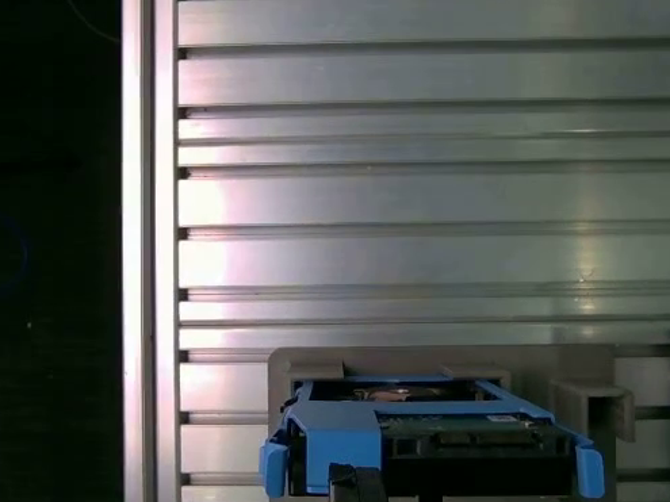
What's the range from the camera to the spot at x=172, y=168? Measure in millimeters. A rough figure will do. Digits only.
350
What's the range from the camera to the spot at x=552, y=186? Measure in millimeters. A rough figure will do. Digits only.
350
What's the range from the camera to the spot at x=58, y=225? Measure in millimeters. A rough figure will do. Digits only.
1146
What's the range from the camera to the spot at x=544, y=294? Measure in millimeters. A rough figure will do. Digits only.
345
